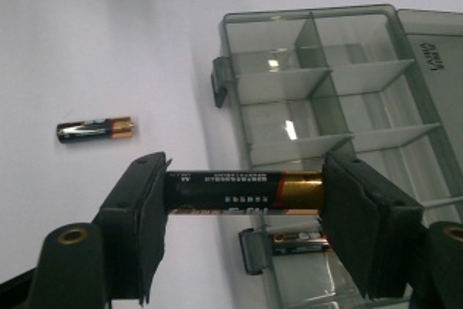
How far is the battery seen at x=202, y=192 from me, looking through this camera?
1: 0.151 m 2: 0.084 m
2
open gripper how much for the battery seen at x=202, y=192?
0.011 m
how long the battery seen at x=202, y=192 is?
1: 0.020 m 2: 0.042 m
2
